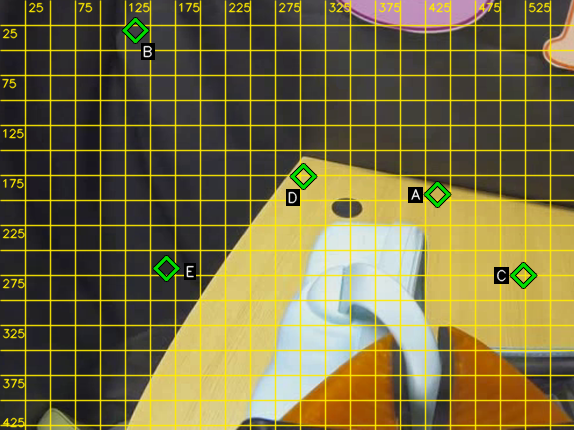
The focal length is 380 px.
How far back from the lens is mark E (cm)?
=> About 93.4 cm
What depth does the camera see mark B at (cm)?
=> About 61.9 cm
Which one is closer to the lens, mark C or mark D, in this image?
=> Mark C
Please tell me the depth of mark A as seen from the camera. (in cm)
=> About 66.5 cm
